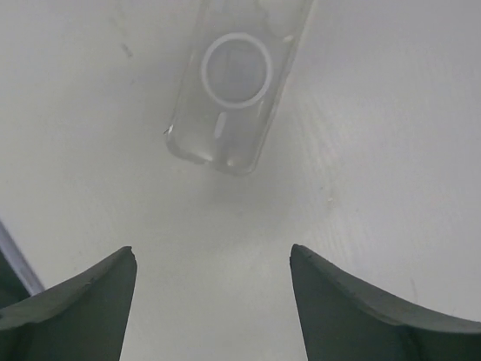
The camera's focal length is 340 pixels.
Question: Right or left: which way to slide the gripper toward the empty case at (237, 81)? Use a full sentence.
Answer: Aligning the TCP with the empty case at (237, 81) requires a shift to the right.

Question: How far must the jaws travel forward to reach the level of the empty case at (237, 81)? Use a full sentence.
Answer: The approach depth from the fingertips to the empty case at (237, 81) is about 165 millimetres.

